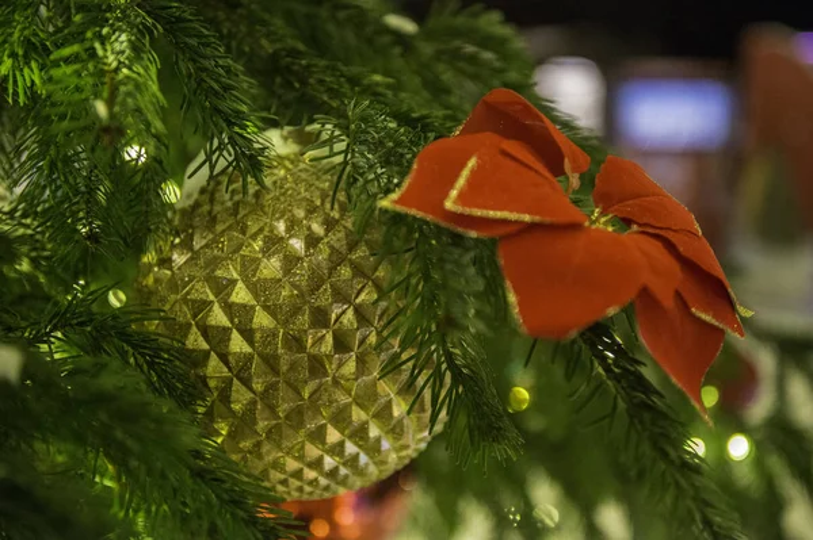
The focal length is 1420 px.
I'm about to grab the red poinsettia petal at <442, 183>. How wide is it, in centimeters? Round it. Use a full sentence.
The physical width of the red poinsettia petal at <442, 183> comes out to 3 centimetres.
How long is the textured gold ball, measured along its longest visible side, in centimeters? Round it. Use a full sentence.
The length of the textured gold ball is about 10 centimetres.
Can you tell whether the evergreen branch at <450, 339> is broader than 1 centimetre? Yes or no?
yes
